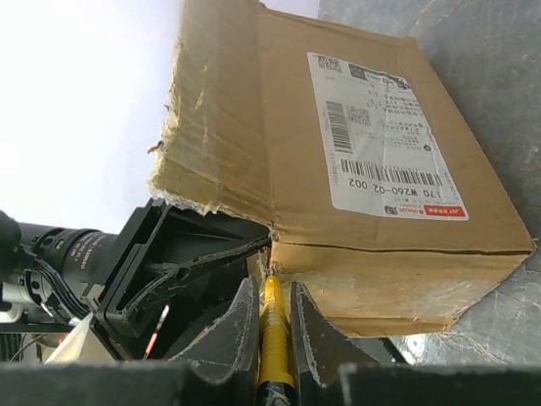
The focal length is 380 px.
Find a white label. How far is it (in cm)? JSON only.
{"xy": [387, 168], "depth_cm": 20.4}
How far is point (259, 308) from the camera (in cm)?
11.7
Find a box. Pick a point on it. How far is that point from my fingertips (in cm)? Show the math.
Where the fingertips would meet: at (280, 289), depth ≈ 14.9 cm
Box: at (320, 131), depth ≈ 20.7 cm
Forward = object depth - fingertip depth = 20.7 - 14.9 = 5.8 cm
Right of the fingertips ≈ 2.1 cm
Down from the fingertips ≈ -7.7 cm
Straight-line distance = √(forward² + right² + down²) = √(5.8² + 2.1² + (-7.7)²) = 9.9 cm
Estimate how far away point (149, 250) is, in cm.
22.4
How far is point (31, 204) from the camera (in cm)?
65.4
